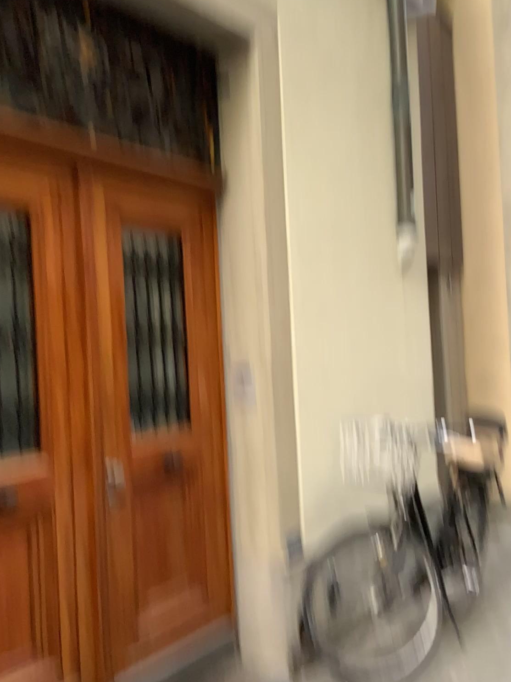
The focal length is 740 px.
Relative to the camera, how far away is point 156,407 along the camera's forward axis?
10.3 ft

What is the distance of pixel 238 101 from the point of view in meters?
3.28

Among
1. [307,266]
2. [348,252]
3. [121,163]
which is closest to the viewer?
[121,163]

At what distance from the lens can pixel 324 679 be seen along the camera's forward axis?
3.14 m

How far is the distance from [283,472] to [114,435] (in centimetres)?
91

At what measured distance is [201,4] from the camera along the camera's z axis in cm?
298

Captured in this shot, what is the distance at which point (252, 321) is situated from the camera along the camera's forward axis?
3311mm

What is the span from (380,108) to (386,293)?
3.59 feet

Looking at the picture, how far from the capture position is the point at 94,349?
9.02 feet

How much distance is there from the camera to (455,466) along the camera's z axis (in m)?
4.11

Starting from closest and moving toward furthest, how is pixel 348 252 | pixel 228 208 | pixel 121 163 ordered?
pixel 121 163, pixel 228 208, pixel 348 252

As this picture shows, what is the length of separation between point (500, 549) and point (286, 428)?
246 centimetres

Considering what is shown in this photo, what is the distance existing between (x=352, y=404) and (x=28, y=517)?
1.95 m

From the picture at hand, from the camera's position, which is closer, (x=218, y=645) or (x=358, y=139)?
(x=218, y=645)

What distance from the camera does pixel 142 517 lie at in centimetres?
303

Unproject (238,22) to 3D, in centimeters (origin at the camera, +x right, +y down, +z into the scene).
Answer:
(-7, -138, 319)

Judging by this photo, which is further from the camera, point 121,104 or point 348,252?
point 348,252

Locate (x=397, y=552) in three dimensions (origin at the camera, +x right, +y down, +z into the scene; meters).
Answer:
(0.73, 1.09, 3.83)

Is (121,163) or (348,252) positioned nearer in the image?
(121,163)

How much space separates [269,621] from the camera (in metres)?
3.34

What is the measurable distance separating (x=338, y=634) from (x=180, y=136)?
2.32 meters

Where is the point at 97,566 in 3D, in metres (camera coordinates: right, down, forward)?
(-0.59, 0.84, 2.74)

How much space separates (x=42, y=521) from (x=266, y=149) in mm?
1844
